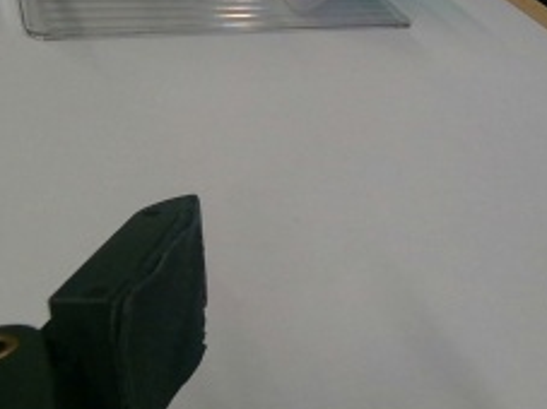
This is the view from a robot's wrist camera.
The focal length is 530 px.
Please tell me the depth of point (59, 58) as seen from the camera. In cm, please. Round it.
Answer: 27 centimeters
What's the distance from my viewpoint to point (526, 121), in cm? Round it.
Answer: 31 centimeters
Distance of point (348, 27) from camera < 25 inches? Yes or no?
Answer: Yes
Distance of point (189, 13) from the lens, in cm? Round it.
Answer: 32 centimeters
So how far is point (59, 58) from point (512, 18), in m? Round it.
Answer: 0.35 meters
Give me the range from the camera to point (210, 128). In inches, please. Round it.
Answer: 10 inches
